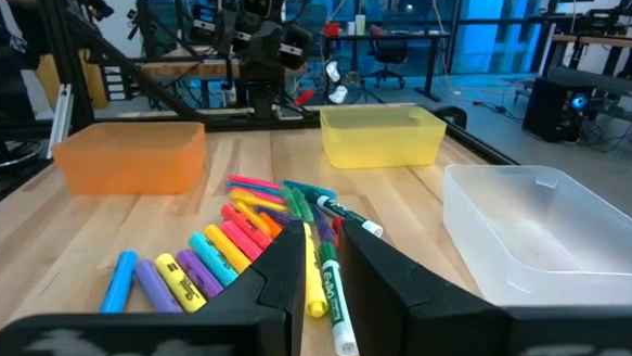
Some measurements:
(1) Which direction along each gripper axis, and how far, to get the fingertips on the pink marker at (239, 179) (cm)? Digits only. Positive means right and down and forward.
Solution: -8.9, 12.4, 37.9
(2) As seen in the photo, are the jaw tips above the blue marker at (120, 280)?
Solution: yes
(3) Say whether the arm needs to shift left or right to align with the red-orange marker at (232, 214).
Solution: left
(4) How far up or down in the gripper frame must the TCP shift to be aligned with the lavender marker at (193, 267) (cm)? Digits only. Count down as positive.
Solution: 13.7
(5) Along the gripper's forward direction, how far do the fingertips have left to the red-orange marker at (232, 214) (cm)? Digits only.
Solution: 26.8
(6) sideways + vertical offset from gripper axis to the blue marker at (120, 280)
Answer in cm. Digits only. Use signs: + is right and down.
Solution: -16.5, 14.0
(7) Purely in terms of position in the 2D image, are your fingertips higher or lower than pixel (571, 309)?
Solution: higher
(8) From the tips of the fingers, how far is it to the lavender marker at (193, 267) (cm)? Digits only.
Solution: 25.0
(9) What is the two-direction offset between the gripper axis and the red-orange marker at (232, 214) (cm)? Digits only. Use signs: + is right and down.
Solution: -8.0, 12.5
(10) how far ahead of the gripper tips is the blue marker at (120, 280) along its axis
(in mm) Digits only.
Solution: 166
